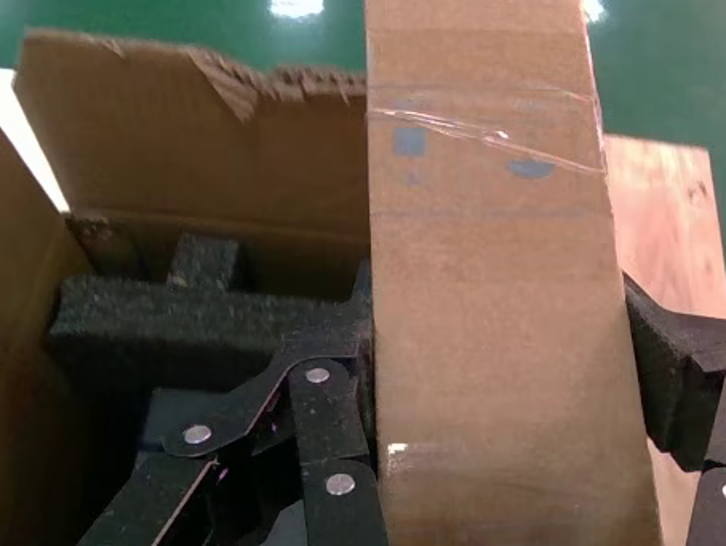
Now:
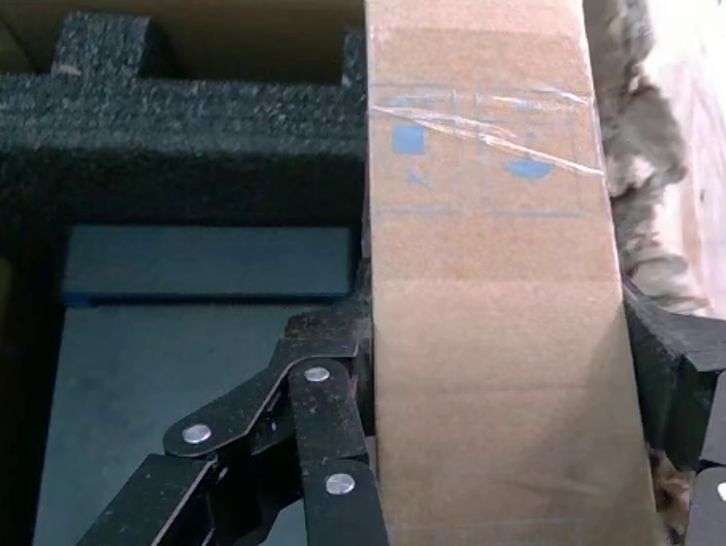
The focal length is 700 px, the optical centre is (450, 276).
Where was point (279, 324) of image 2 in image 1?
hidden
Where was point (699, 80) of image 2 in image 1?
[670, 263]
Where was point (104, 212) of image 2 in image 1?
[183, 381]
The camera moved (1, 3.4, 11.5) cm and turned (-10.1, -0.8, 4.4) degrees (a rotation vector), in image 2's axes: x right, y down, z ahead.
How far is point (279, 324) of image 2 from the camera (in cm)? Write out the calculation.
Match in image 1: hidden, so can't triangulate
Estimated depth ≈ 39.4 cm
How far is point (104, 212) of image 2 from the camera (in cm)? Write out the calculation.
Match in image 1: (183, 381)
Lens distortion: small
Without the rotation = (183, 381) rotated by (10.1, 0.8, -4.4) degrees = (202, 276)
Disparity in x = 202 - 104 = 98 px
Pixels from centre = 202 - 450 = -248 px
Depth = (focal length * move right - pixels from centre * move ahead) / disparity = (700 * 1 - (-248) * 11.5) / 98 = (700 - (-2852)) / 98 = 3552 / 98 = 36.2 cm
